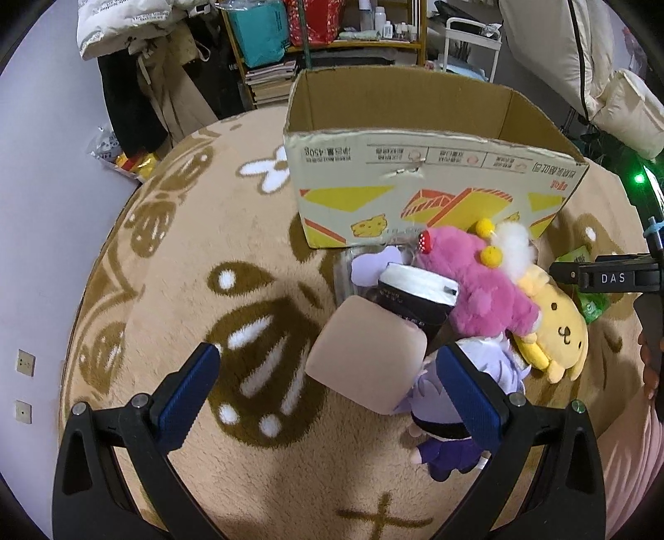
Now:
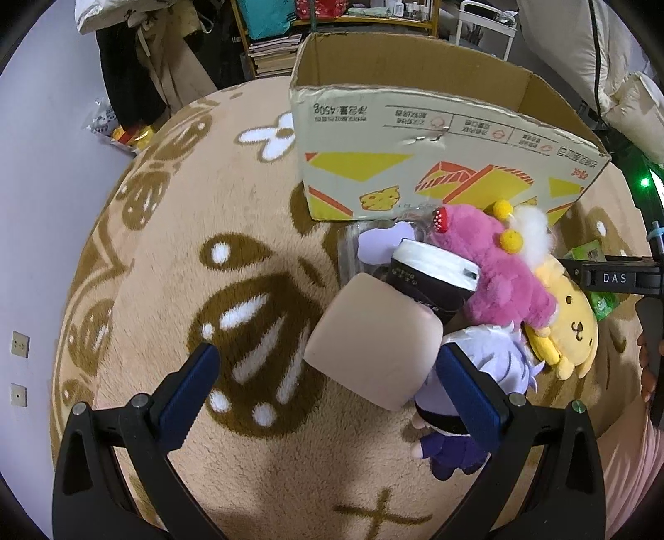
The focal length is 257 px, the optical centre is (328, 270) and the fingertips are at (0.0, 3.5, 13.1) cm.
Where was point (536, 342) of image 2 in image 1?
[524, 348]
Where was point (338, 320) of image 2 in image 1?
[333, 336]
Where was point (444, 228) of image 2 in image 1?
[428, 250]
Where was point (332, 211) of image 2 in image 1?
[327, 239]
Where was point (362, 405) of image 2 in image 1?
[360, 415]
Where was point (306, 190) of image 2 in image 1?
[302, 222]
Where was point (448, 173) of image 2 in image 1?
[429, 199]
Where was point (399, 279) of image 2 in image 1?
[386, 298]
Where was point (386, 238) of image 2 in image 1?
[376, 262]
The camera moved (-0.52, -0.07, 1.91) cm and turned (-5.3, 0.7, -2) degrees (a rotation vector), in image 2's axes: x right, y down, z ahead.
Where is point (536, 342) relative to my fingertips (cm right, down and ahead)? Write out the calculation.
Match in image 1: (524, 348)
Lens distortion: too large to triangulate
Estimated depth: about 13.7 cm
Right of the camera: about 15.4 cm
Down from the camera: about 5.3 cm
From the fingertips = (right, down, depth) - fingertips = (15.4, 5.3, 13.7) - (0.0, 3.5, 13.1) = (15.4, 1.8, 0.6) cm
If I closed now, would that point be between the fingertips? no
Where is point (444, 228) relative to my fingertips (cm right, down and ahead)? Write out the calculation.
Match in image 1: (428, 250)
Lens distortion: too large to triangulate
Estimated depth: about 14.8 cm
Right of the camera: about 7.3 cm
Down from the camera: about -2.7 cm
From the fingertips = (right, down, depth) - fingertips = (7.3, -2.7, 14.8) - (0.0, 3.5, 13.1) = (7.3, -6.2, 1.7) cm
If I closed now, would that point be between the fingertips? no
